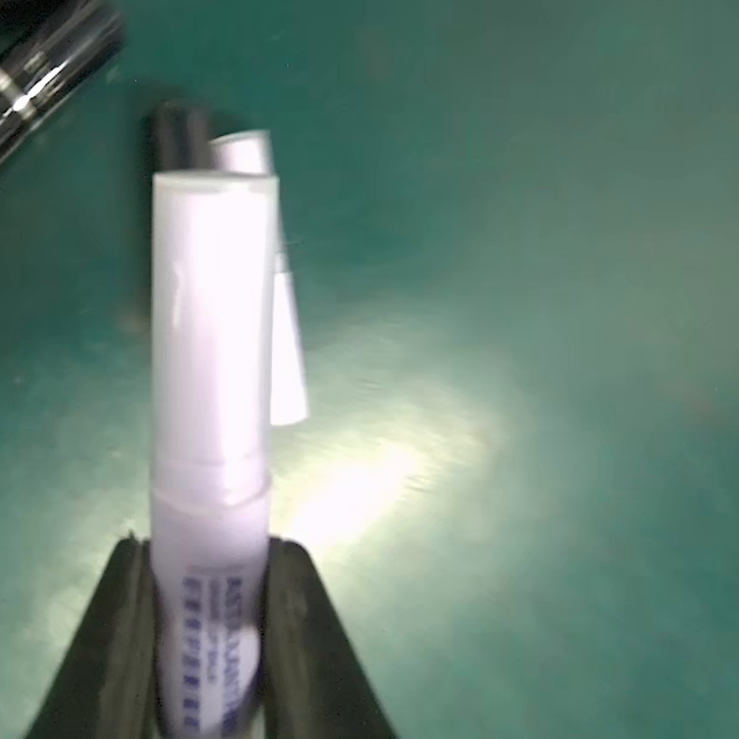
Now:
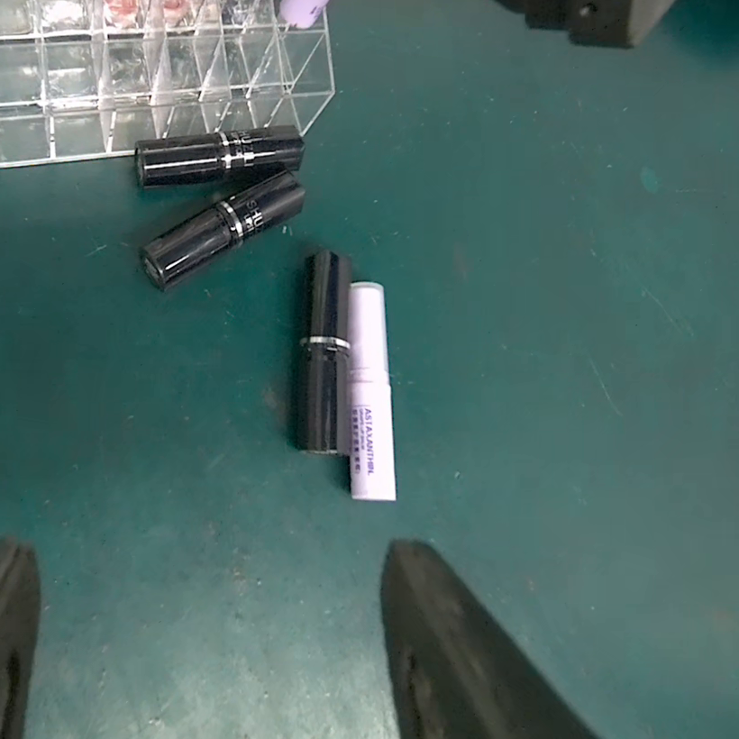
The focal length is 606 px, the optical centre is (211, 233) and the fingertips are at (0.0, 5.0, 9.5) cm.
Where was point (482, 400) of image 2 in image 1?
[416, 242]
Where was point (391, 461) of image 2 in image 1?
[298, 372]
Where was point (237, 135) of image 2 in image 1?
out of view
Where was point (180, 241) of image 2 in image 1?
out of view
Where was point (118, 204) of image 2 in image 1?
out of view
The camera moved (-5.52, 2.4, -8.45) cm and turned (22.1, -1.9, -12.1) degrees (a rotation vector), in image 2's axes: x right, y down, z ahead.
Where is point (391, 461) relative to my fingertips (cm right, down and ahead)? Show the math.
In image 1: (298, 372)
Lens distortion: small
Without the rotation = (298, 372) rotated by (-22.1, 1.9, 12.1) degrees = (272, 680)
Parallax in y = 680 − 461 = 219 px
Pixels from centre = 680 − 233 = 447 px
Depth = (focal length × move down − pixels from centre × move ahead) / parallax = (606 × 2.4 − 447 × (-8.45)) / 219 = (1454.4 − (-3777.15)) / 219 = 5231.55 / 219 = 23.9 cm
Right of the camera ≈ 7.1 cm
Down from the camera ≈ 8.4 cm
From the fingertips = (right, down, depth) − fingertips = (7.1, 8.4, 23.9) − (0.0, 5.0, 9.5) = (7.1, 3.4, 14.4) cm
If I closed now, would that point be between the fingertips? no
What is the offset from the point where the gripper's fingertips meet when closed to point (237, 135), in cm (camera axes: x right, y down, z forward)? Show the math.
In image 1: out of view, so can't triangulate
Depth ≈ 27.0 cm
Right of the camera ≈ 1.2 cm
Down from the camera ≈ -4.1 cm
From the fingertips = (right, down, depth) − fingertips = (1.2, -4.1, 27.0) − (0.0, 5.0, 9.5) = (1.2, -9.1, 17.5) cm
If I closed now, would that point be between the fingertips? no
